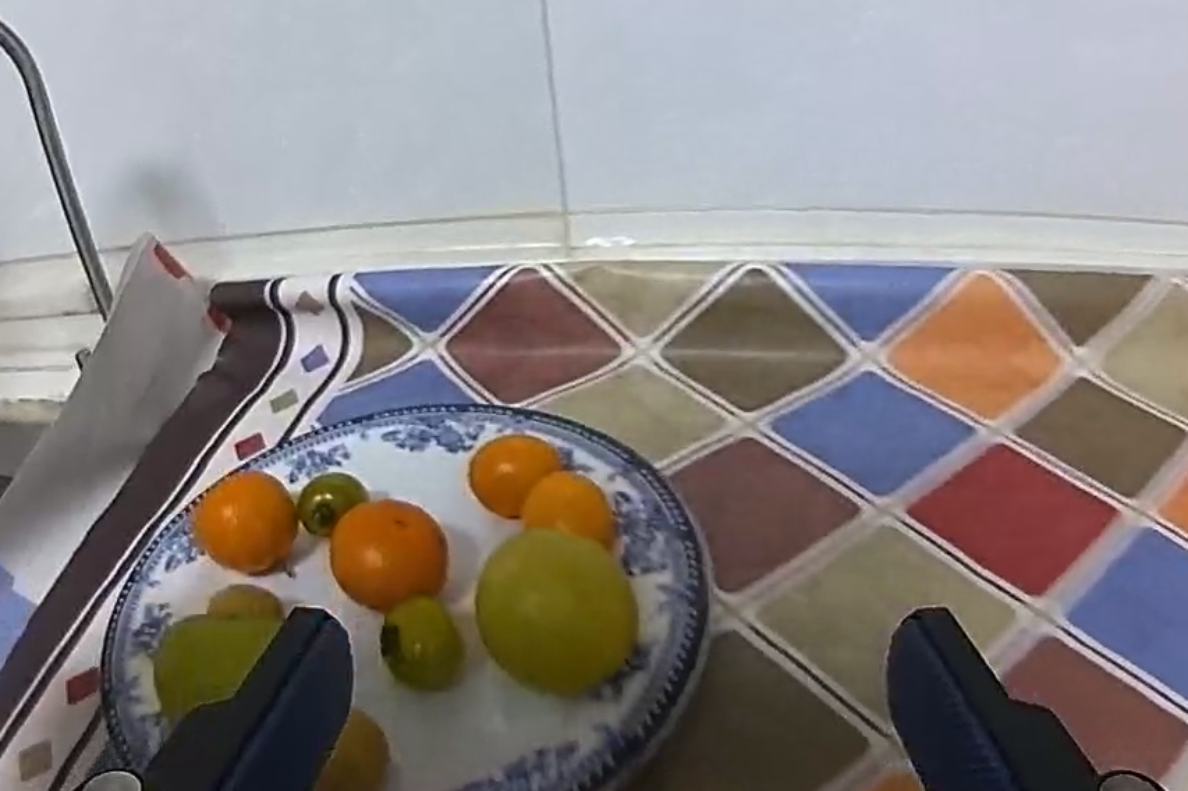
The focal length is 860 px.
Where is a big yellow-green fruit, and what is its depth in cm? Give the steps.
Position in the image: (556, 606)
Endpoints: (478, 587), (636, 636)
Size in pixels = sqrt((636 - 478)**2 + (636 - 587)**2) = 165 px
Actual size ~ 4.9 cm
Distance = focal length * actual size / size in pixels = 860 * 4.9 / 165 = 25.5 cm
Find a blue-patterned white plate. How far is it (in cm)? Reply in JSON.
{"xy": [495, 758], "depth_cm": 23.2}
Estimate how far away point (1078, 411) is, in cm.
35.9
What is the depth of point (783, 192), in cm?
40.9
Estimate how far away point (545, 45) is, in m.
0.379
